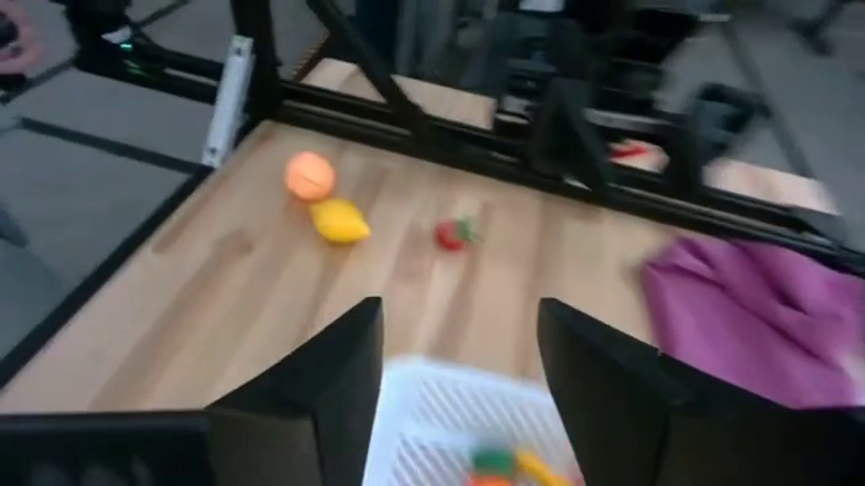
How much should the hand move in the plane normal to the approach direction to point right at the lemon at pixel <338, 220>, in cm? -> The alignment correction needed for the lemon at pixel <338, 220> in gripper coordinates is 10.2 cm to the left and 7.7 cm down.
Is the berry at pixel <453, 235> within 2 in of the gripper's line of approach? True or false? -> False.
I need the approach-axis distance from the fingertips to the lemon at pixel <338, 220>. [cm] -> Roughly 31.7 cm.
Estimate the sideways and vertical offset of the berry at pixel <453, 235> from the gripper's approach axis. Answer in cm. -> Go 1.2 cm to the right and 9.8 cm down.
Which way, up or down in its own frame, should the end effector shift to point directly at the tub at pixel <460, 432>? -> In the end effector's frame, pointing straight at the tub at pixel <460, 432> requires the gripper to move down.
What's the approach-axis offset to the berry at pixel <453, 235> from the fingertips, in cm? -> Something like 33.4 cm.
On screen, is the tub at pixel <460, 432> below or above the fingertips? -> In the image, the tub at pixel <460, 432> is below the fingertips.
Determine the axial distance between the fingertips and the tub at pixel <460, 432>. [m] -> 0.164 m forward.
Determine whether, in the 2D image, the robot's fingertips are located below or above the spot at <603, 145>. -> In the 2D image, the robot's fingertips are below the spot at <603, 145>.
